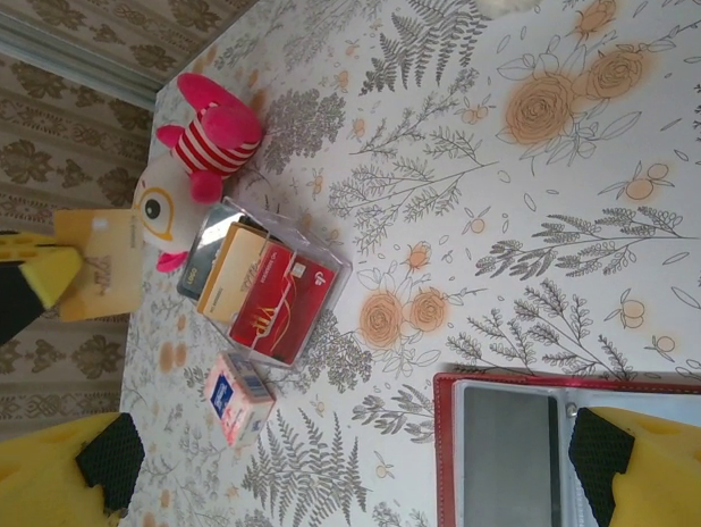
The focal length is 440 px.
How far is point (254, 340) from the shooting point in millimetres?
362

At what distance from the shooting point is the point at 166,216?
0.458 metres

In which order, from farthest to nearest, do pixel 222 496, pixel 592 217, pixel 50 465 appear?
1. pixel 222 496
2. pixel 592 217
3. pixel 50 465

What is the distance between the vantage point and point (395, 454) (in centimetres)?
29.8

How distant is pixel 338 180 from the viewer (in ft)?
1.249

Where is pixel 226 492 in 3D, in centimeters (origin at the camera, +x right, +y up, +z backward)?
(-12.1, -22.2, -42.8)

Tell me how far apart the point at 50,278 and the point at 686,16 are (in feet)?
1.253

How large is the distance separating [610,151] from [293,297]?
0.238m

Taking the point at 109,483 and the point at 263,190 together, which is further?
the point at 263,190

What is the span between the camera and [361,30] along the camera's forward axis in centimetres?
39.0

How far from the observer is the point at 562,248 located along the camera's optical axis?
0.242m

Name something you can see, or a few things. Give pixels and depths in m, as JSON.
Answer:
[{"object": "yellow-orange credit card", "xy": [99, 279], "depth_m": 0.307}, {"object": "card holder", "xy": [507, 438], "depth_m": 0.238}]

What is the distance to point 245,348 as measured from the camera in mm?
368

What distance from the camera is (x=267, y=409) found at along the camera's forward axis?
1.284 feet

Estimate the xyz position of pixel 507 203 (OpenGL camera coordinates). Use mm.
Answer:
(95, 36, -268)

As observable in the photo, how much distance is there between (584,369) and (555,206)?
90mm

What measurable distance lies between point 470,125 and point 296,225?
0.170 meters

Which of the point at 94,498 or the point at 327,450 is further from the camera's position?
the point at 327,450
